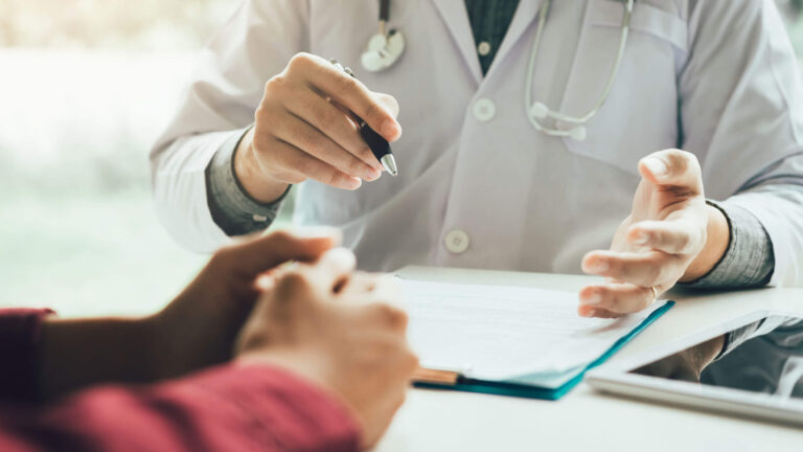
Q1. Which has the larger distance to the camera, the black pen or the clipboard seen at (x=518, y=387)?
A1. black pen

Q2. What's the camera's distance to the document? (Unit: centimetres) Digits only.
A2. 105.3

